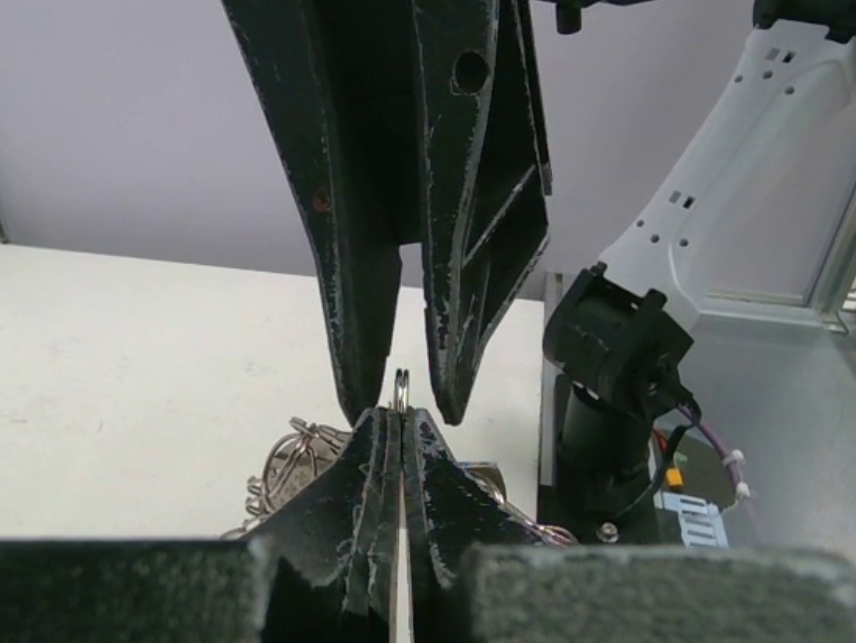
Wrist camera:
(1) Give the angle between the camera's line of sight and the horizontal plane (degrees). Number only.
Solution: 32
